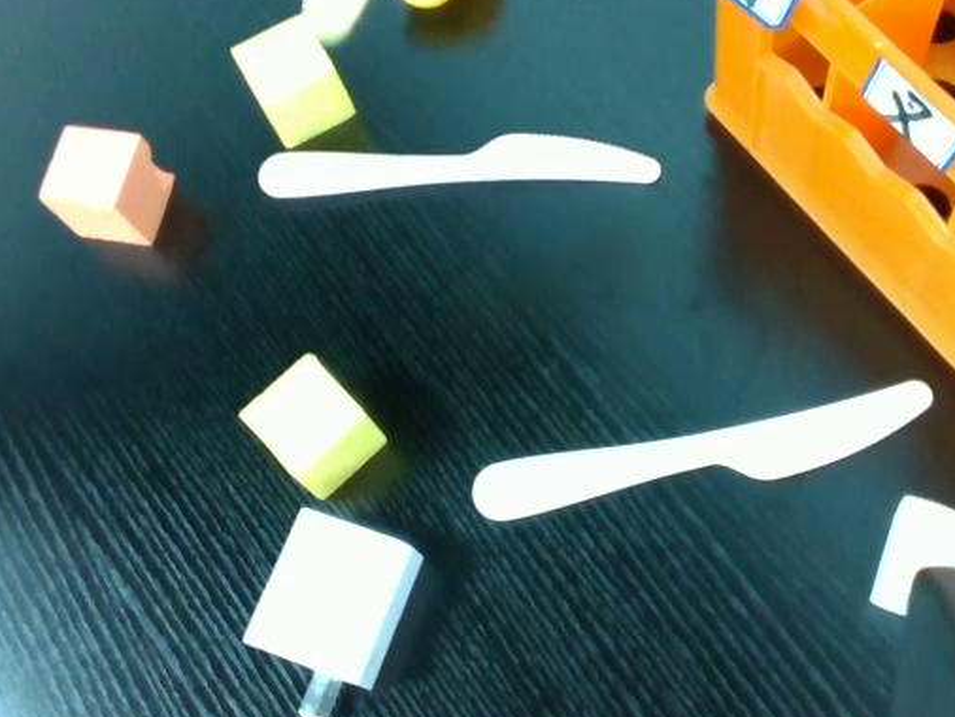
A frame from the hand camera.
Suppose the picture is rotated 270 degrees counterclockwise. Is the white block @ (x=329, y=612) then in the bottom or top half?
top
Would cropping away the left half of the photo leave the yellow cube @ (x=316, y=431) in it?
no
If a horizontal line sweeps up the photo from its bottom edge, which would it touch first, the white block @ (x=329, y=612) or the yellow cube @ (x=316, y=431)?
the white block
